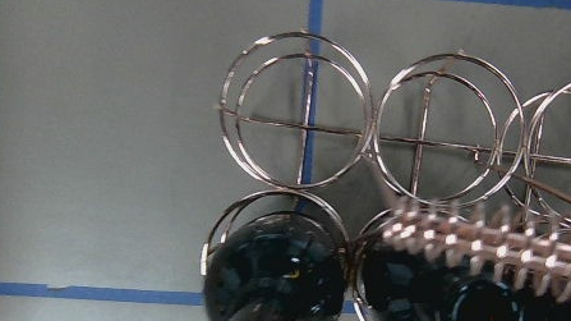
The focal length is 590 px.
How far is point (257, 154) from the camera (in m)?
0.438
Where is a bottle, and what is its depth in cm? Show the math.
Position in the image: (276, 275)
Edges: (206, 309), (341, 309)
Size in the image = 341 - 206 = 135 px
True size: about 6.6 cm
Distance from the camera = focal length * true size / size in the image = 590 * 6.6 / 135 = 28.8 cm
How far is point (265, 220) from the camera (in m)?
0.303
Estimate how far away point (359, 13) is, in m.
0.429
